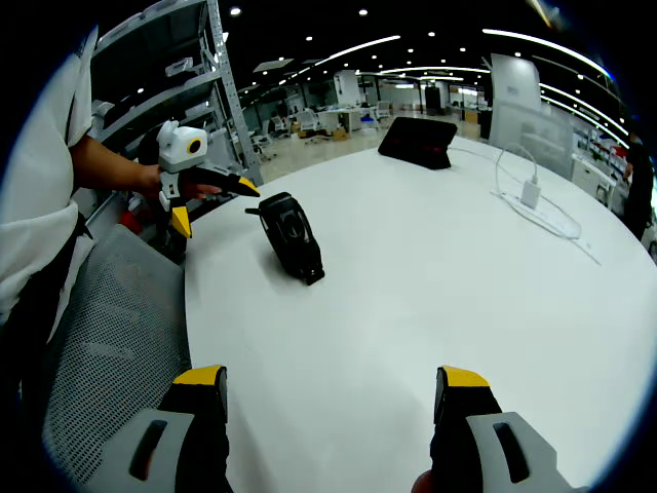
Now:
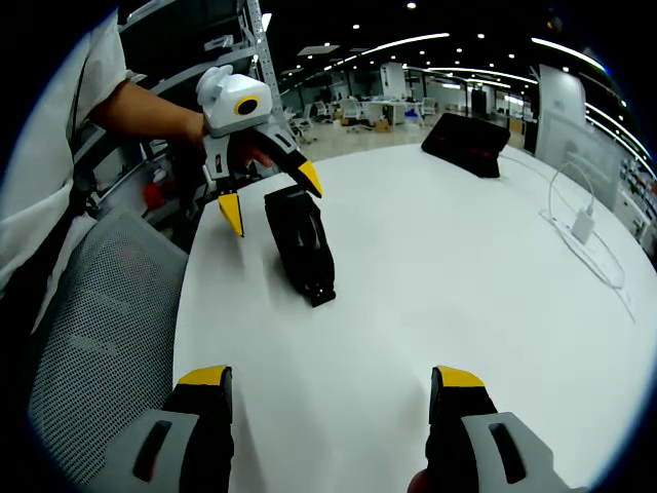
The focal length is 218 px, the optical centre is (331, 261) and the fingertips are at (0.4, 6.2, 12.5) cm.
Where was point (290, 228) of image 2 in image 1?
[283, 224]
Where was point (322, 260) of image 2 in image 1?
[311, 249]
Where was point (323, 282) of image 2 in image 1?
[314, 265]
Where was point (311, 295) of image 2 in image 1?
[305, 276]
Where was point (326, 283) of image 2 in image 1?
[317, 265]
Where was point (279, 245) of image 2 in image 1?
[275, 240]
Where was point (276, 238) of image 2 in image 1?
[269, 237]
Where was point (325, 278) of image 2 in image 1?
[315, 263]
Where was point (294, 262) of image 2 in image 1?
[288, 251]
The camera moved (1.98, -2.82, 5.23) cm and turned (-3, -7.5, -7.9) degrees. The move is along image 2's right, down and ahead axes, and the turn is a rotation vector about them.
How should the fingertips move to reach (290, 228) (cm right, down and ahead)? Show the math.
In image 1: (283, 224)
Lens distortion: small
With the camera's turn undone = (283, 224) rotated by (3, 7.5, 7.9) degrees = (318, 209)
Disparity in x = 318 − 290 = 28 px
Pixels from centre = 318 − 331 = -13 px
Depth = (focal length × move right − pixels from centre × move ahead) ÷ disparity = (218 × 1.98 − (-13) × 5.23) ÷ 28 = (431.64 − (-67.99)) ÷ 28 = 499.63 ÷ 28 = 17.8 cm
Right of the camera ≈ -3.5 cm
Down from the camera ≈ -2.8 cm
Offset = (right, down, depth) − fingertips = (-3.5, -2.8, 17.8) − (0.4, 6.2, 12.5) = (-3.9, -9.0, 5.3) cm
Would the fingertips close on that exact spot? no
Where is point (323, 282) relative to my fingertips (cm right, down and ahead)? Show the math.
In image 1: (314, 265)
Lens distortion: small
With the camera's turn undone = (314, 265) rotated by (3, 7.5, 7.9) degrees = (343, 253)
Disparity in y = 253 − 282 = -29 px
Pixels from centre = 253 − 261 = -8 px
Depth = (focal length × move down − pixels from centre × move ahead) ÷ disparity = (218 × (-2.82) − (-8) × 5.23) ÷ (-29) = (-614.76 − (-41.84)) ÷ (-29) = -572.92 ÷ (-29) = 19.8 cm
Right of the camera = (x − centre x) × depth ÷ focal length = (323 − 331) × 19.8 ÷ 218 = -0.7 cm
Down from the camera = (y − centre y) × depth ÷ focal length = (282 − 261) × 19.8 ÷ 218 = 1.9 cm
Offset = (right, down, depth) − fingertips = (-0.7, 1.9, 19.8) − (0.4, 6.2, 12.5) = (-1.1, -4.3, 7.3) cm
Would the fingertips close on that exact spot? no
